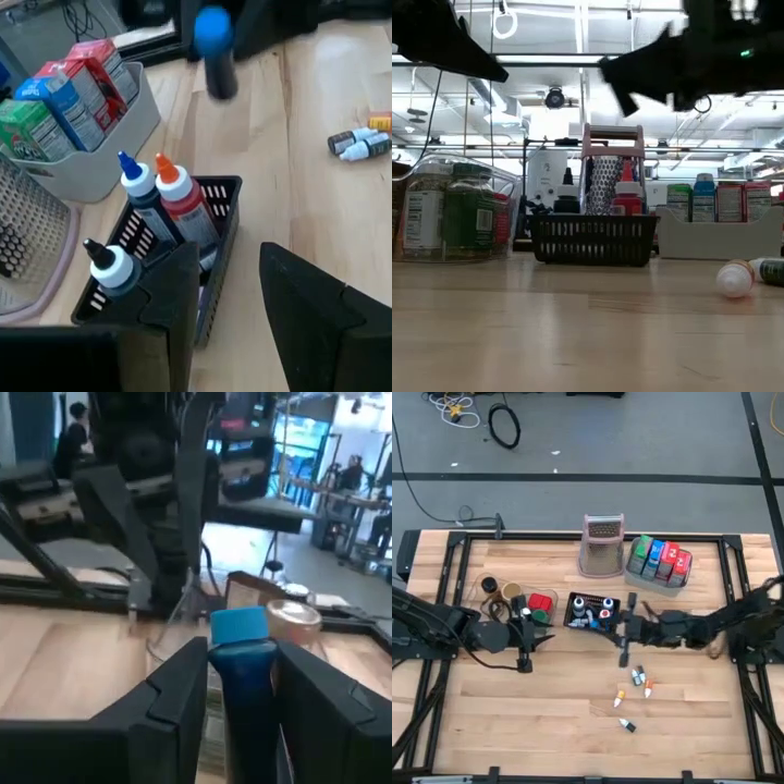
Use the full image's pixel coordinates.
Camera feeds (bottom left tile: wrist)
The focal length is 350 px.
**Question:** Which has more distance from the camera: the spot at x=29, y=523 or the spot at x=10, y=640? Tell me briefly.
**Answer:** I'd go with the spot at x=10, y=640.

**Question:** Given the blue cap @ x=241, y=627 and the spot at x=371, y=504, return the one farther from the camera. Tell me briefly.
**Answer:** That would be the spot at x=371, y=504.

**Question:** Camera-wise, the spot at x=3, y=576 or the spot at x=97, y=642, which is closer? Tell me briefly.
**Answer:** That would be the spot at x=97, y=642.

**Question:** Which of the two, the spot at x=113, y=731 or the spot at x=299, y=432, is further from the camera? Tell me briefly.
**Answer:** The spot at x=299, y=432 is deeper.

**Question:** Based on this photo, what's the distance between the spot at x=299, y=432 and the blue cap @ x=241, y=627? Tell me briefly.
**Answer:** They're about 552.6 centimeters apart.

